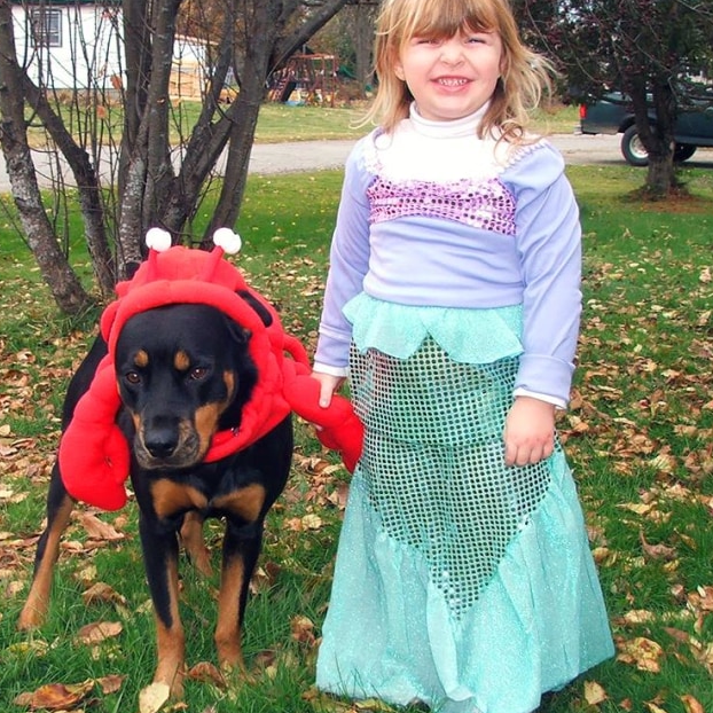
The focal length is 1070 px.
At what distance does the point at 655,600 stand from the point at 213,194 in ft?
29.2

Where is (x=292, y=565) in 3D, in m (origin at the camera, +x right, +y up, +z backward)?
(-0.24, -0.79, -4.03)

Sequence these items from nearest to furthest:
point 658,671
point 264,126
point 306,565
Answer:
point 658,671 < point 306,565 < point 264,126

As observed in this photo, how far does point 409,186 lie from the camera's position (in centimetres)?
280

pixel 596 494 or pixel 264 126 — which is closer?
pixel 596 494

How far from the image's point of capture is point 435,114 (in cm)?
279

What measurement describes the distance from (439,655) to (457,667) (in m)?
0.06

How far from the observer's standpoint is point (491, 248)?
107 inches

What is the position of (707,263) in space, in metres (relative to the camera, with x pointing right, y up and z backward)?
(3.58, 0.95, -10.98)

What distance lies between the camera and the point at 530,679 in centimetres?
283

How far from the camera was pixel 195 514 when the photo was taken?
3384 mm

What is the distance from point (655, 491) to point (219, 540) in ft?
6.22

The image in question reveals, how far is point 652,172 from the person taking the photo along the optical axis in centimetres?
1619

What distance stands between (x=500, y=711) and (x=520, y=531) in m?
0.47

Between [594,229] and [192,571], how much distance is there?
10342 mm

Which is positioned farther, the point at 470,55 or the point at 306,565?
the point at 306,565

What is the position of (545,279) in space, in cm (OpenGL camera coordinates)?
(47, 19, -268)

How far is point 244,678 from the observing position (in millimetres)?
3200

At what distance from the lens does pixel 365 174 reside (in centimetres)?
292

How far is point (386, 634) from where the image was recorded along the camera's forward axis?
314cm

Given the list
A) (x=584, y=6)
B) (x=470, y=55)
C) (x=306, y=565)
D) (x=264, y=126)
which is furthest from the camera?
(x=264, y=126)

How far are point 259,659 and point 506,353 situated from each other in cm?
138

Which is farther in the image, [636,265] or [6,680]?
[636,265]
